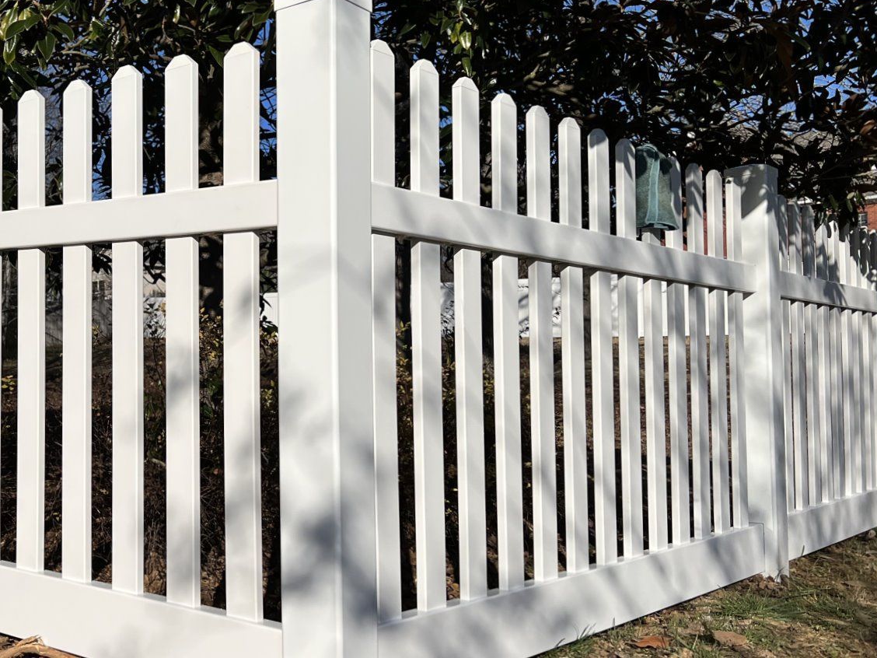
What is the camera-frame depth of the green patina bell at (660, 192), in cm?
360.0
